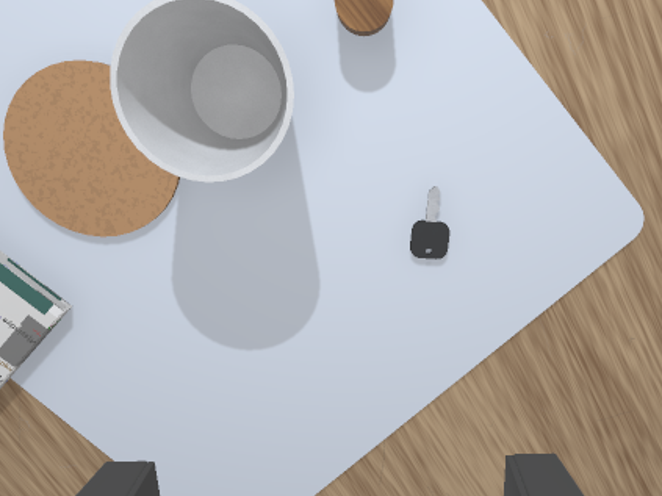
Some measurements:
1. I need the approach-axis distance from the fingertips to the key.
~24.7 cm
2. Which horizontal and vertical shift centers the end effector on the coaster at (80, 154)?
left 16.3 cm and up 4.2 cm
3. How far is the cup displaced sideways from the gripper fingers?
left 8.9 cm
4. Can you tell how far the cylinder is from the camera?
~29.5 cm
5. Quick sanity check: is the surface at (449, 363) closer than 12 cm to the end effector tips?
no
6. Please check if the fingers are aligned to the key within 2 cm.
no
7. Should the hand be moved left or right to match up with the surface at (33, 404)?
left
8. Compute the lateral displacement of the cylinder from the center of the fingertips.
right 0.3 cm
